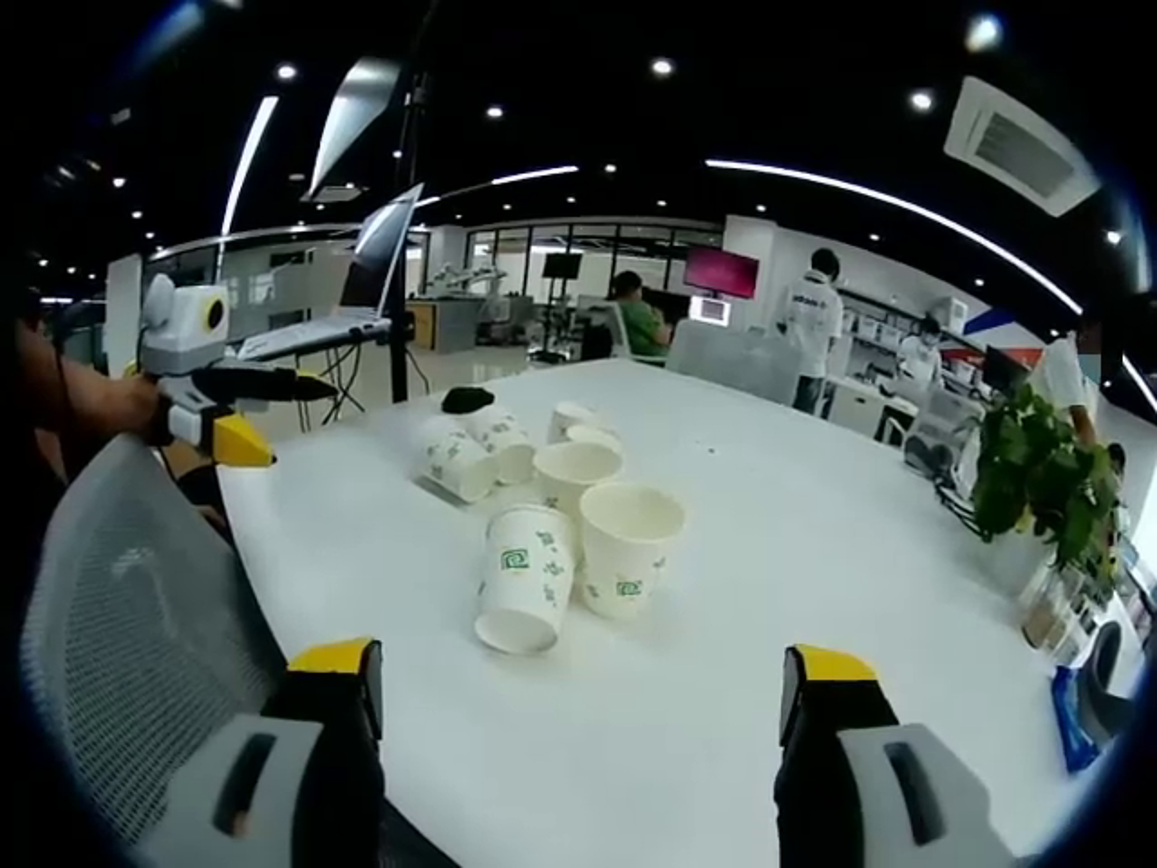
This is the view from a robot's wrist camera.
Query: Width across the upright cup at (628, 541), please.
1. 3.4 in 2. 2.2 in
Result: 2
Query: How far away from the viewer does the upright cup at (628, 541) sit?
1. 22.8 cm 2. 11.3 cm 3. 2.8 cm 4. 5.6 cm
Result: 1
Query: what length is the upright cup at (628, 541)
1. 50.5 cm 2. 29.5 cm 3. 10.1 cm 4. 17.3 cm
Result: 3
